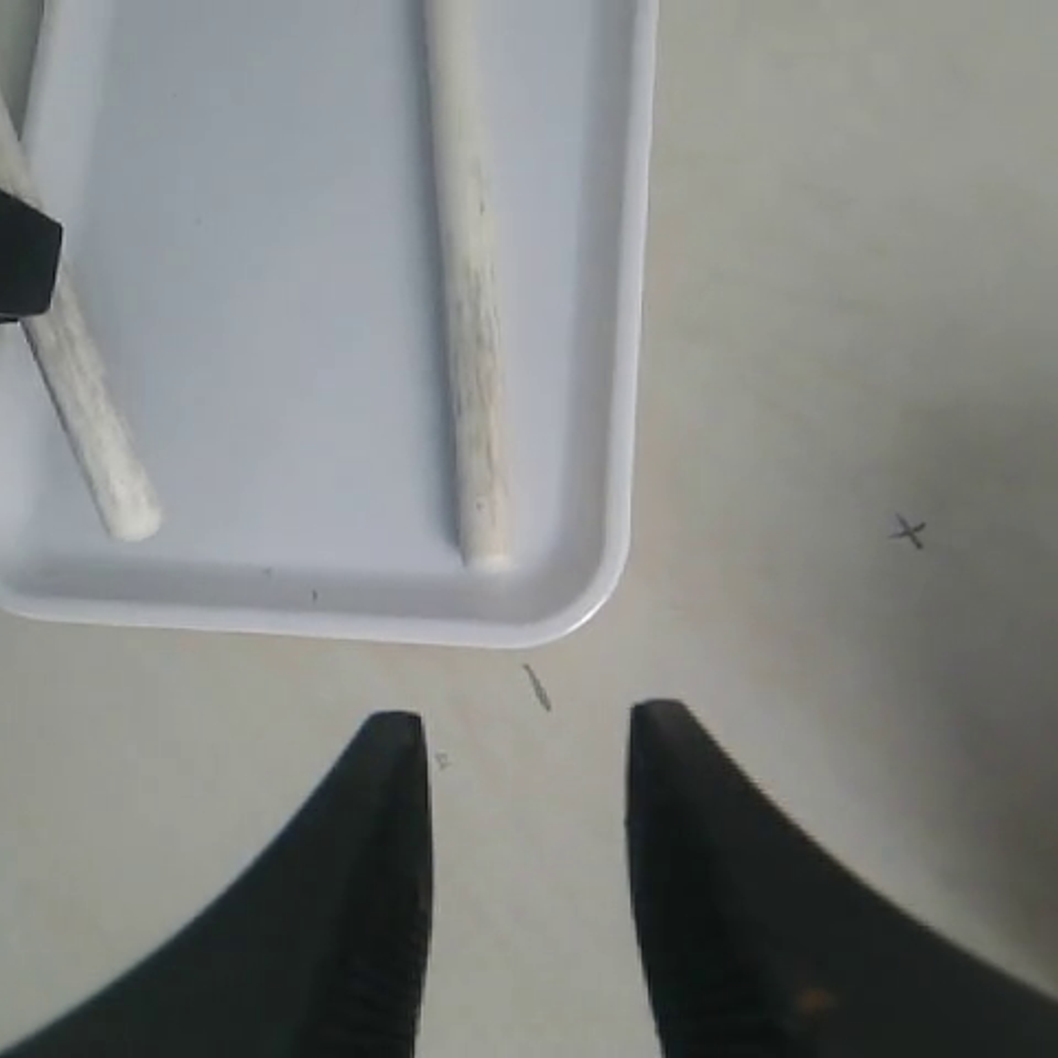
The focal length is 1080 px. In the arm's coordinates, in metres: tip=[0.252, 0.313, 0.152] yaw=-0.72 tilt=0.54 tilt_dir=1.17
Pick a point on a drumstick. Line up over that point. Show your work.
Drumstick: at (459, 232)
Going straight down, the gripper lands at: (617, 714)
Offset right in the image ≈ -0.047 m
Offset up in the image ≈ 0.141 m
Image right, in the arm's axes = (cos(yaw), sin(yaw)) = (cos(-0.72), sin(-0.72)) = (0.752, -0.659)
Image up, in the arm's axes = (-sin(yaw), cos(yaw)) = (0.659, 0.752)
Move = offset right * image right + offset up * image up = -0.047 * (0.752, -0.659) + 0.141 * (0.659, 0.752) = (0.058, 0.137) m
Goal = tip + move = (0.252, 0.313) + (0.058, 0.137) = (0.310, 0.450) m
Length of the move = sqrt(0.058^2 + 0.137^2) = 0.149 m
Already lined up (within 0.02 m)? 0.149 >= 0.02, so no
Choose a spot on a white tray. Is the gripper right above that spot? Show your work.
White tray: at (230, 148)
Going straight down, the gripper lands at: (617, 714)
Offset right in the image ≈ -0.124 m
Offset up in the image ≈ 0.173 m
Image right, in the arm's axes = (cos(yaw), sin(yaw)) = (cos(-0.72), sin(-0.72)) = (0.752, -0.659)
Image up, in the arm's axes = (-sin(yaw), cos(yaw)) = (0.659, 0.752)
Move = offset right * image right + offset up * image up = -0.124 * (0.752, -0.659) + 0.173 * (0.659, 0.752) = (0.021, 0.212) m
Goal = tip + move = (0.252, 0.313) + (0.021, 0.212) = (0.273, 0.525) m
Length of the move = sqrt(0.021^2 + 0.212^2) = 0.213 m
Lined up (within 0.02 m)? 0.213 >= 0.02, so no
